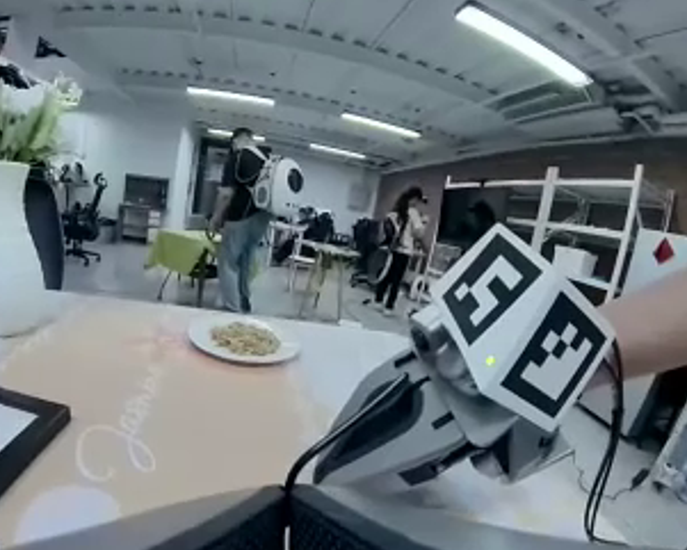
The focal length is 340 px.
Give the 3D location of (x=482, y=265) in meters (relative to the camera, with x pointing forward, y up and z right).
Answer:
(0.195, 0.006, 0.079)

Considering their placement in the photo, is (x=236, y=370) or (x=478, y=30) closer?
(x=236, y=370)

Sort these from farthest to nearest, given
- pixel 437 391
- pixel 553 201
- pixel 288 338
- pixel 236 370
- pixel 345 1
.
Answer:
pixel 553 201
pixel 345 1
pixel 288 338
pixel 236 370
pixel 437 391

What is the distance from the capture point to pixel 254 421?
0.278 m

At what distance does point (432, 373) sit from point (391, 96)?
4.967 m

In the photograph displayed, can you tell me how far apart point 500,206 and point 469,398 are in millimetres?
4458

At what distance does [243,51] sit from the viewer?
3633 millimetres

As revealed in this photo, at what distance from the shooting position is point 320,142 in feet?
17.367

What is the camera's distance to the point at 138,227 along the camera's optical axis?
4.644 m

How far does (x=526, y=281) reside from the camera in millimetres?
161

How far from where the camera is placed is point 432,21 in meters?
2.791

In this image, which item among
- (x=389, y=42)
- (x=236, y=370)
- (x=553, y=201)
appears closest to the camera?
(x=236, y=370)

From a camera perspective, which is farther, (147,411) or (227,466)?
(147,411)

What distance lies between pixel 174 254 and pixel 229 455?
2857 millimetres

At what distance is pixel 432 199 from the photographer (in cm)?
512.5

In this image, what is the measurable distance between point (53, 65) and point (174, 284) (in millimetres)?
3255

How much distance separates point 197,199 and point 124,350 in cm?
519.5

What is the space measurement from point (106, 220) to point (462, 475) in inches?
223.77

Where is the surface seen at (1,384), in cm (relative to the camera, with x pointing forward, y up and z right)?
(20.5, -9.1, -30.2)

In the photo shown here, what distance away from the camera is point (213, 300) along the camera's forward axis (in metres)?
3.108

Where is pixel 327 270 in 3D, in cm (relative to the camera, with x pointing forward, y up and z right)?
(379.6, 5.4, -17.4)

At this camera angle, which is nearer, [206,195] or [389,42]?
[389,42]

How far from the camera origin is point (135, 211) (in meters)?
4.623
